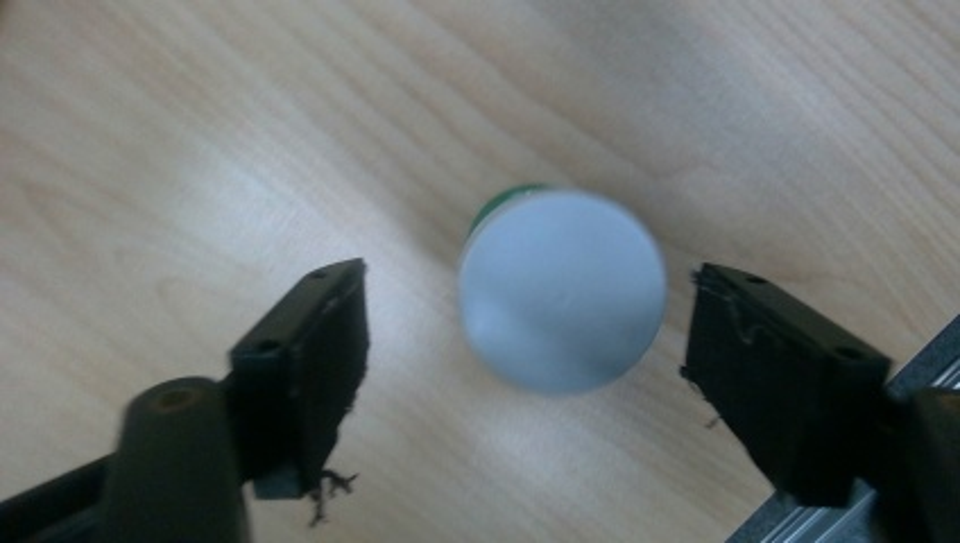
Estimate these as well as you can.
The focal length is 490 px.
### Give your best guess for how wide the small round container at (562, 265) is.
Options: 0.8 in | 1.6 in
1.6 in

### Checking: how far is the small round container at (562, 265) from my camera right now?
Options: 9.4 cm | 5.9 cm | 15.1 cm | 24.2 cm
9.4 cm

